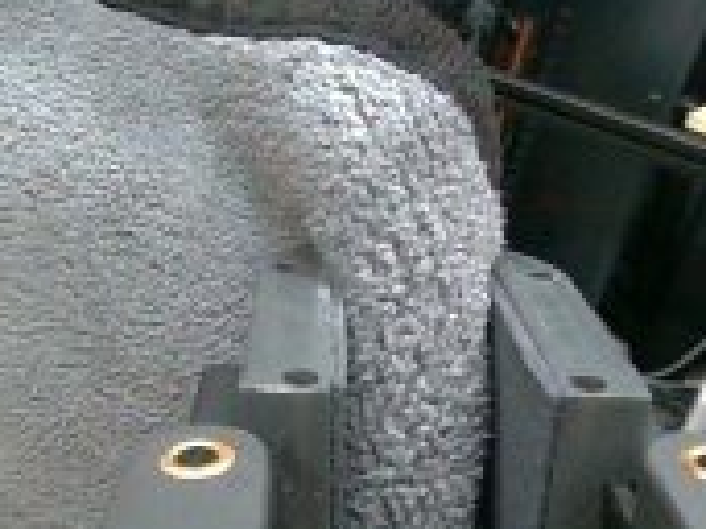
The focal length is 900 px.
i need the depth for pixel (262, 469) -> 6.5cm
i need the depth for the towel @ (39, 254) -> 13.4cm
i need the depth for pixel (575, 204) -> 170.9cm
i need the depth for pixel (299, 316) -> 8.4cm
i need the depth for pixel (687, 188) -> 196.2cm
